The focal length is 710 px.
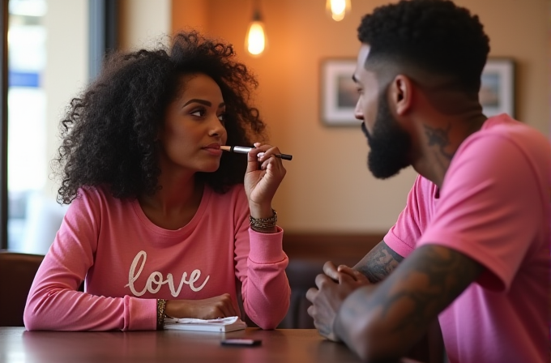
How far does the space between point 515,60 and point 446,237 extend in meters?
3.66

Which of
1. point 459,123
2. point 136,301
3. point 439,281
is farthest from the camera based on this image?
point 136,301

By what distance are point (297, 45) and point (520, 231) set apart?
11.6 feet

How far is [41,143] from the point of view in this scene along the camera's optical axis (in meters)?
3.44

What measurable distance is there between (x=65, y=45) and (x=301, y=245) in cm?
186

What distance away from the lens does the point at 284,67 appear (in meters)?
4.53

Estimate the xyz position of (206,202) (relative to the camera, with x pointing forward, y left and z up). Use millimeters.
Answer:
(1979, 192, -57)

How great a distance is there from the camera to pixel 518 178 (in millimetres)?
1113

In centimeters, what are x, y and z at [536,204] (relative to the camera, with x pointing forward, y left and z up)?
(112, -41, -4)

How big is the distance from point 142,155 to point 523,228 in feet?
3.82

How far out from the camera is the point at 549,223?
1.17 meters

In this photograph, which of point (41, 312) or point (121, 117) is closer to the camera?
point (41, 312)

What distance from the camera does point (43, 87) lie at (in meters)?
3.50

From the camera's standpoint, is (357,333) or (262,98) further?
(262,98)

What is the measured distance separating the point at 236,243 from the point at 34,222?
4.51 feet

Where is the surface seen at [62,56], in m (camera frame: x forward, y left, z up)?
(3.65, 1.09, 0.64)

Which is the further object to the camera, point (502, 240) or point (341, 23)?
point (341, 23)

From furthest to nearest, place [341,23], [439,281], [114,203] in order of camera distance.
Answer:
[341,23] → [114,203] → [439,281]

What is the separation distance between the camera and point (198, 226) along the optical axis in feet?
6.26

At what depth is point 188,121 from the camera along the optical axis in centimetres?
195

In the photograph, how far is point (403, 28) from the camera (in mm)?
1303

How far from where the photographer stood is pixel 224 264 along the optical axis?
1.89 metres

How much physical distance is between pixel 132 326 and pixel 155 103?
0.65 metres
